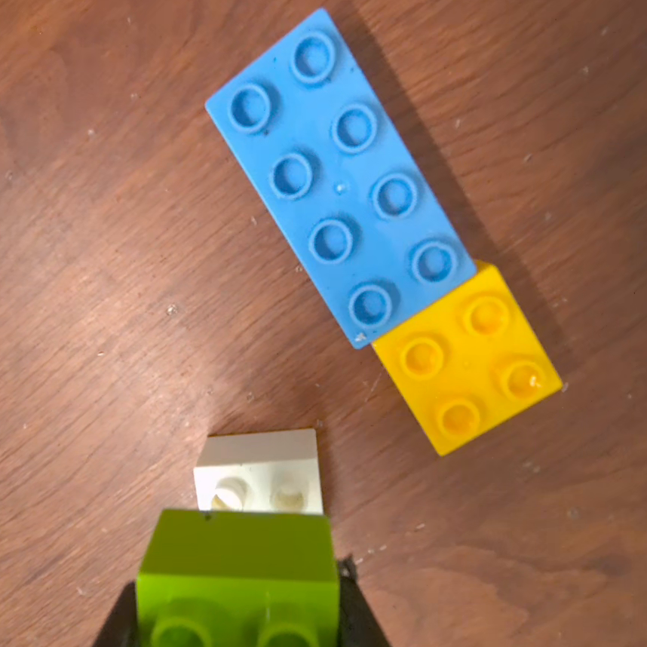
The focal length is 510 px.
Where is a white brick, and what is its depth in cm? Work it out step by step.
Position in the image: (259, 476)
Endpoints: (195, 481), (319, 471)
Apparent size = √((319 - 195)² + (481 - 471)²) = 124 px
Actual size ≈ 3.1 cm
Depth = focal length · actual size / apparent size = 510 · 3.1 / 124 = 12.8 cm
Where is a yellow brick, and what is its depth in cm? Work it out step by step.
Position in the image: (467, 360)
Endpoints: (401, 394), (527, 322)
Apparent size = √((527 - 401)² + (394 - 322)²) = 145 px
Actual size ≈ 3.1 cm
Depth = focal length · actual size / apparent size = 510 · 3.1 / 145 = 10.9 cm
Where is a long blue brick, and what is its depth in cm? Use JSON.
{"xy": [335, 179], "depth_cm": 10.9}
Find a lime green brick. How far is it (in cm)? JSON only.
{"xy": [240, 631], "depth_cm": 7.9}
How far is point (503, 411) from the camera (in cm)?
11.6
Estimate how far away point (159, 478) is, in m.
0.149
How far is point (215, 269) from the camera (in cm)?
13.5
